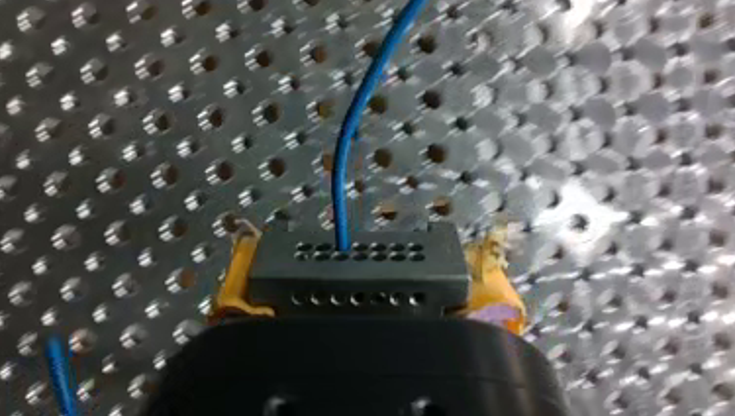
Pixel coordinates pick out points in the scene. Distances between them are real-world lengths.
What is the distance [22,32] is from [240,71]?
0.08 m

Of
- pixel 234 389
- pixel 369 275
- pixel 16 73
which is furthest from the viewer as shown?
pixel 16 73

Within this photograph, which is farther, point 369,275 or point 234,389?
point 369,275

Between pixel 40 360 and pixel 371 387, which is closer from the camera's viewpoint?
pixel 371 387

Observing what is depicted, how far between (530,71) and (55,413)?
0.723ft

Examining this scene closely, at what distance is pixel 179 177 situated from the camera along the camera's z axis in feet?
0.71

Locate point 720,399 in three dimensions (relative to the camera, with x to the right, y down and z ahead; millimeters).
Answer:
(134, 73, 224)

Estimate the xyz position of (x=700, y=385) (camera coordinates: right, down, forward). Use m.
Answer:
(0.126, 0.067, 0.224)

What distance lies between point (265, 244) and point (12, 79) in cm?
15.0

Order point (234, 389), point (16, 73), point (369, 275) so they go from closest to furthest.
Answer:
point (234, 389) → point (369, 275) → point (16, 73)

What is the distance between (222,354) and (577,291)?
0.17 metres

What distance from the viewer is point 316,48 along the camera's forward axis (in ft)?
0.71

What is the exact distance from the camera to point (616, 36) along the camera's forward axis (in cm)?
21.6

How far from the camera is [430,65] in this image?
0.22 meters

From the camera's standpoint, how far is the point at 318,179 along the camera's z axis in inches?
8.58

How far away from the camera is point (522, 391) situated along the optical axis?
7.4cm

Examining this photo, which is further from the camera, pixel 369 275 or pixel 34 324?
pixel 34 324

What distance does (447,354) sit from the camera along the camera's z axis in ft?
0.26

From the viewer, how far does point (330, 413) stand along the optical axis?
2.75 inches

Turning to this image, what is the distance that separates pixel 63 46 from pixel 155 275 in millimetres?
90

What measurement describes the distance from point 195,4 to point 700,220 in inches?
7.92

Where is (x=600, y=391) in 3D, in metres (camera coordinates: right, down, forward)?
(0.089, 0.070, 0.224)

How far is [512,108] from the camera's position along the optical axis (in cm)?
21.7
